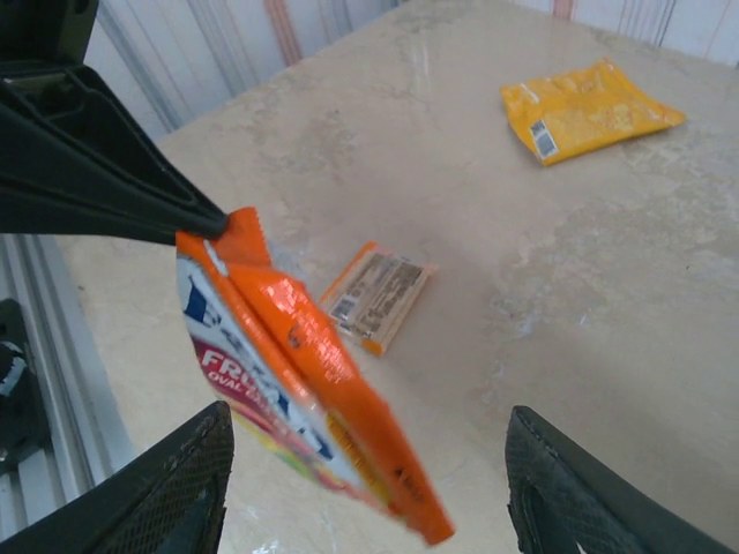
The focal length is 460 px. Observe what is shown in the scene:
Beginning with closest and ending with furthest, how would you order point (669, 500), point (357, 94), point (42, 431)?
1. point (669, 500)
2. point (42, 431)
3. point (357, 94)

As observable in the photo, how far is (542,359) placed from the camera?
340 mm

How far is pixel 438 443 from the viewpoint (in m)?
0.319

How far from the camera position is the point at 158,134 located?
2.289 feet

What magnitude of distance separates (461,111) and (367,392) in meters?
0.488

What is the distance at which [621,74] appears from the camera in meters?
0.508

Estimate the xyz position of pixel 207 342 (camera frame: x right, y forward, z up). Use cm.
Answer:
(-5.7, 16.2, -2.4)

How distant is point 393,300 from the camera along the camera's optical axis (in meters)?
0.381

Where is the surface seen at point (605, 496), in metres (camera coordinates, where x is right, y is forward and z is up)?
(0.033, 0.063, -0.031)

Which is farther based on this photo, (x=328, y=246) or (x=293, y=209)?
(x=293, y=209)

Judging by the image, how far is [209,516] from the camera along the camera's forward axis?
8.3 centimetres

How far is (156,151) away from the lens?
0.536 feet

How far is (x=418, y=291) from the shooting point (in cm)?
38.9

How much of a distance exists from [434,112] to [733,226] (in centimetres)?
32.4

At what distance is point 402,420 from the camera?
1.098ft

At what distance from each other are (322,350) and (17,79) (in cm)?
11.8

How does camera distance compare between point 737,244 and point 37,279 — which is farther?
point 37,279

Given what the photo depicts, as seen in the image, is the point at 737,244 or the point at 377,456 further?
the point at 737,244

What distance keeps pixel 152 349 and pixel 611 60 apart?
60.3 cm

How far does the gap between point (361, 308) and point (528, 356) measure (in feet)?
0.446

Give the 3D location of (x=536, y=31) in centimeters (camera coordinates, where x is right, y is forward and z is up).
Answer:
(23.0, 61.2, 32.9)

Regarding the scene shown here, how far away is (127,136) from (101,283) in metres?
0.390

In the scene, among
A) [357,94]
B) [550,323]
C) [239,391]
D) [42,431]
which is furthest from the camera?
[357,94]
